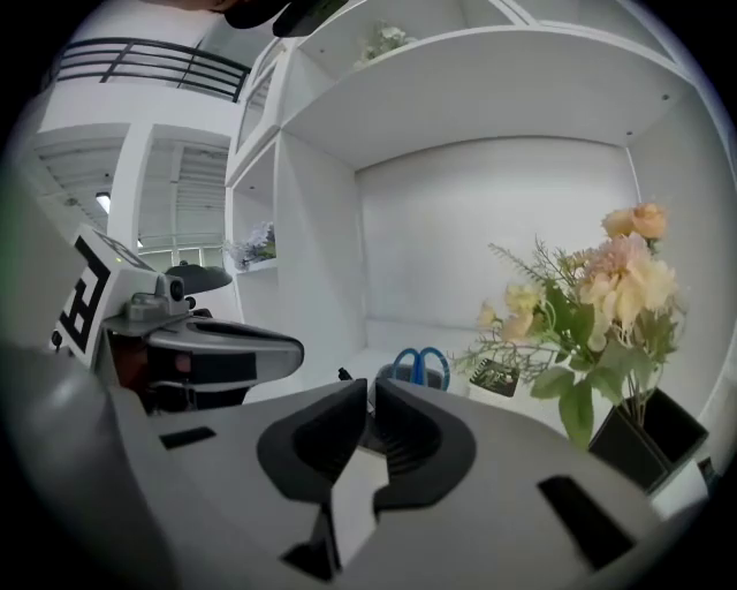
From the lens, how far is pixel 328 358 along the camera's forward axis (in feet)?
1.21

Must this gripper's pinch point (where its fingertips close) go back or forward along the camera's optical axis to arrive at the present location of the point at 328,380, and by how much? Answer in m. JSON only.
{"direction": "forward", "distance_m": 0.236}

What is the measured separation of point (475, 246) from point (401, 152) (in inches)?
11.00

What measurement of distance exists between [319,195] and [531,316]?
39.5cm

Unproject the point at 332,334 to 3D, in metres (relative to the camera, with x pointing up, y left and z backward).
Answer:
(-0.091, 0.086, -0.377)

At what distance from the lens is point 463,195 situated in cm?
31.8

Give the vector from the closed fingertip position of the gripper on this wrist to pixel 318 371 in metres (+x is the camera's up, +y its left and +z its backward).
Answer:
(-0.111, 0.104, -0.235)

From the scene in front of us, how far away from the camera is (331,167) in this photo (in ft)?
1.13

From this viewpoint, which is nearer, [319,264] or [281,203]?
[281,203]

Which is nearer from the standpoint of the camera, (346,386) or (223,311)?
(346,386)

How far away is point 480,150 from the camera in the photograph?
0.27 meters

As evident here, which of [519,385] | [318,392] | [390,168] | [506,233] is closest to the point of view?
[318,392]

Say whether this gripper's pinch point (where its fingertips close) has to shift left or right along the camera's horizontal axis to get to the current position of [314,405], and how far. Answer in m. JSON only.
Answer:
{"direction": "left", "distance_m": 0.019}

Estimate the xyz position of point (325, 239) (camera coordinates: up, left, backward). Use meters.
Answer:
(0.116, 0.096, -0.350)

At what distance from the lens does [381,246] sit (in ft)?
1.45

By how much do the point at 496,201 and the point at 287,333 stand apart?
0.48 meters

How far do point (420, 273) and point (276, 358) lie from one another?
35.9 cm

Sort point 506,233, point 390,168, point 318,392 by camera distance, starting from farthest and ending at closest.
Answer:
point 390,168 → point 506,233 → point 318,392

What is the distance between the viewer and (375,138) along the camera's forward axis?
293 mm

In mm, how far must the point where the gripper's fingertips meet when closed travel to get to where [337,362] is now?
316

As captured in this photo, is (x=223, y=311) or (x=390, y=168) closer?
(x=390, y=168)

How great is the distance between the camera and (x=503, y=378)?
0.25 metres

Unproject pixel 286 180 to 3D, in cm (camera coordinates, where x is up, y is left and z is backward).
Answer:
(20.2, 15.0, -25.8)

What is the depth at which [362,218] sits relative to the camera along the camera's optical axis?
0.46 meters

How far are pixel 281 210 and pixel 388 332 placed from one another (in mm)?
371

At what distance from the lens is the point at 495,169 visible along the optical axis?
270mm

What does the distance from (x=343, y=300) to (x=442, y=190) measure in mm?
341
